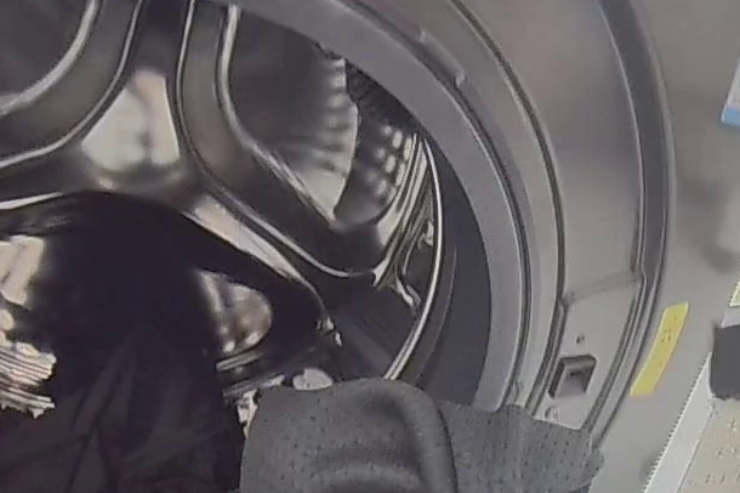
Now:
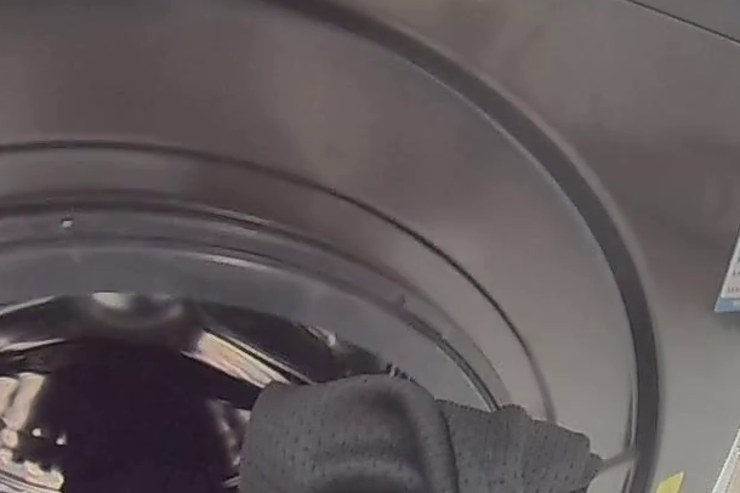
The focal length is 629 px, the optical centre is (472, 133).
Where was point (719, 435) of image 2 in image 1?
[720, 287]
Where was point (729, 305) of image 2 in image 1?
[735, 118]
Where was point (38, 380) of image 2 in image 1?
[34, 246]
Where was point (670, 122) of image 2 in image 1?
out of view
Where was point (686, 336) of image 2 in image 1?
[692, 145]
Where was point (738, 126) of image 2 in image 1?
out of view
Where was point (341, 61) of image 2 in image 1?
out of view
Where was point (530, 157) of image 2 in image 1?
out of view
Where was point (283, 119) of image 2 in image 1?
out of view
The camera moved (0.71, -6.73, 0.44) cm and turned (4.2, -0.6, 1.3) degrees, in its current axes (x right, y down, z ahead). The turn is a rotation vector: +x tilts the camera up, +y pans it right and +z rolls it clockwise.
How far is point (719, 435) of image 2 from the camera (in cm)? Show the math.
Match in image 1: (720, 287)
Lens distortion: too large to triangulate
Estimated depth ≈ 29.7 cm
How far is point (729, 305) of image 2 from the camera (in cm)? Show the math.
Match in image 1: (735, 118)
Lens distortion: too large to triangulate
Estimated depth ≈ 26.9 cm
